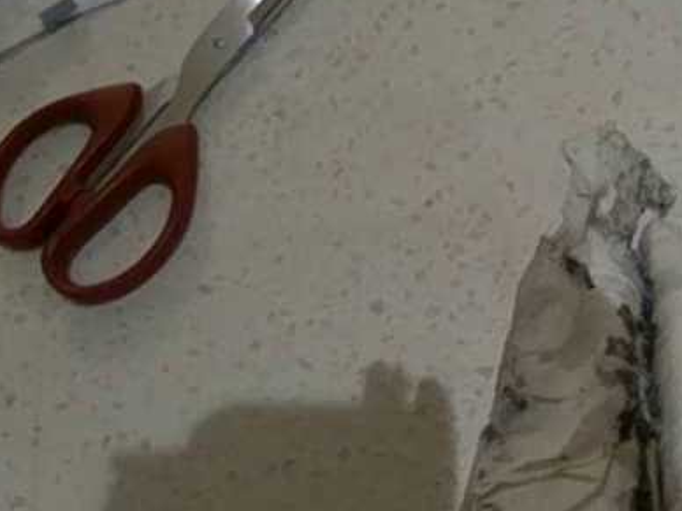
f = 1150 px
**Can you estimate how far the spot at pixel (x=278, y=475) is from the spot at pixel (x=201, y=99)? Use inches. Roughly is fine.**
Approximately 5 in.

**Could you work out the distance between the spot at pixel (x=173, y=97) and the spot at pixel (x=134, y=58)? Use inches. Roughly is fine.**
Approximately 1 in.

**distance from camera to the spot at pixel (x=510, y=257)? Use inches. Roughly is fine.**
Approximately 13 in.

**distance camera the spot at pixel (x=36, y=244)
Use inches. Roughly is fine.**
Approximately 15 in.

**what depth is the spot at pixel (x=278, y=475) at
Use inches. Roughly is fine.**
Approximately 13 in.

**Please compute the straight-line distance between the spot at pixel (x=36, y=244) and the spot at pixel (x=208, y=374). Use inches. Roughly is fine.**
Approximately 3 in.

